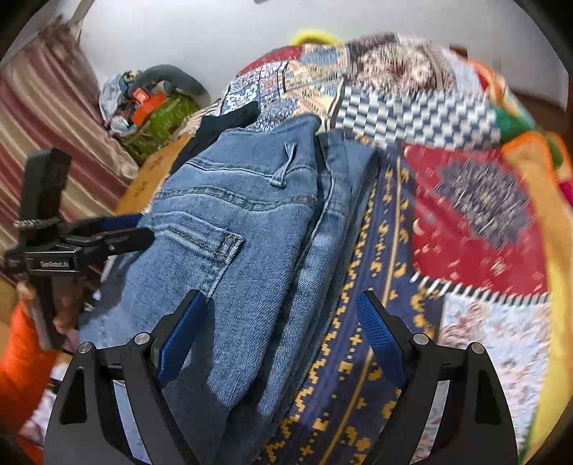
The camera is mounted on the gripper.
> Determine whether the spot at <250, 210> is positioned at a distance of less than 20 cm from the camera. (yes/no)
yes
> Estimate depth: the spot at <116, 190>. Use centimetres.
approximately 133 cm
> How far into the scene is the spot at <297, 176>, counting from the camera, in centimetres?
approximately 15 cm
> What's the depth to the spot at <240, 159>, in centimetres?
approximately 18 cm
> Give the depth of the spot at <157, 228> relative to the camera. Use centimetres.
approximately 16 cm
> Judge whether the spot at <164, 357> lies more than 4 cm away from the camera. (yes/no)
yes
